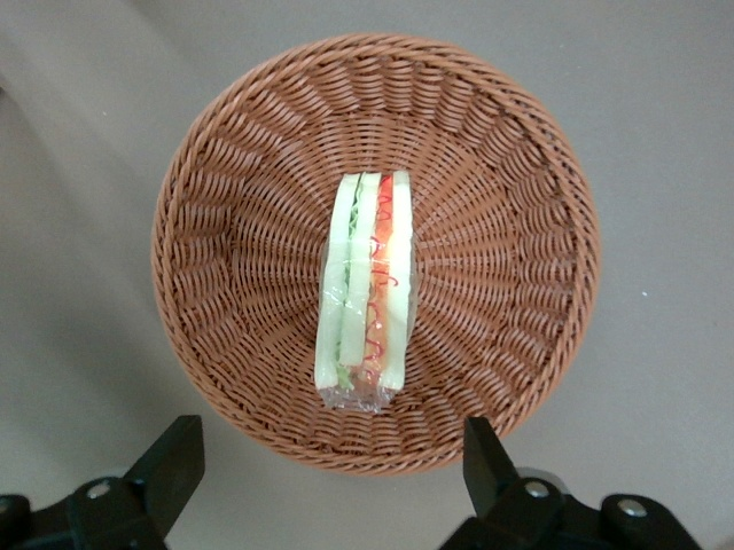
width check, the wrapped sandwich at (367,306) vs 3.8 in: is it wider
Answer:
No.
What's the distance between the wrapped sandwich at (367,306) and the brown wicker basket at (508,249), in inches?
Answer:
5.4 in.
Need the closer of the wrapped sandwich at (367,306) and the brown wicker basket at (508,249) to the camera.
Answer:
The wrapped sandwich.
